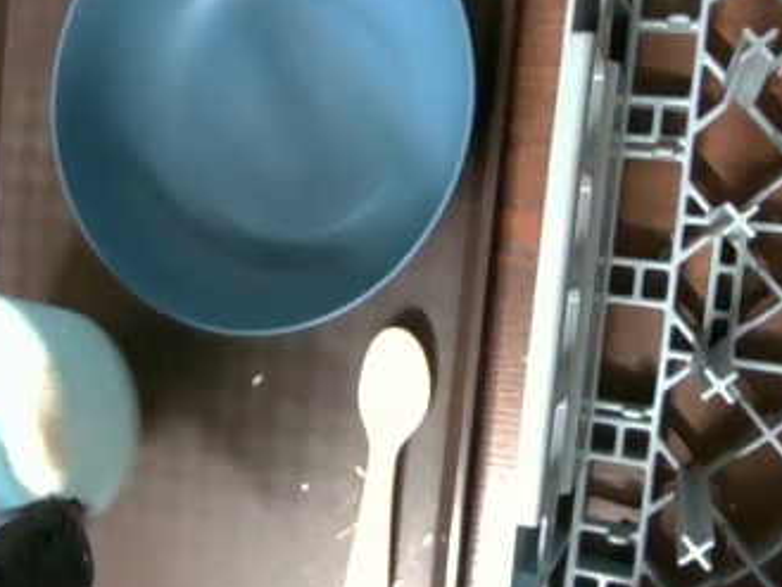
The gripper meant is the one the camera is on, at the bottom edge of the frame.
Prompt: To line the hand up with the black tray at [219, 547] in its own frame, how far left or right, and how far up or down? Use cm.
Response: left: 12.1 centimetres, down: 21.6 centimetres

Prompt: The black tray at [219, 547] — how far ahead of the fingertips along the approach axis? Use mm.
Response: 228 millimetres

